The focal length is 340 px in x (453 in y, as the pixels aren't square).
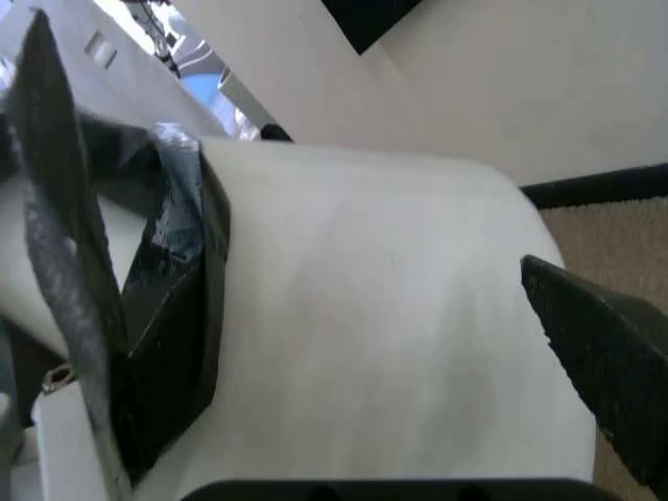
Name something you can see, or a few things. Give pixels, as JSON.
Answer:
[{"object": "bare trash bin", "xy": [364, 314]}]

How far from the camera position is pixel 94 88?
41.13 inches
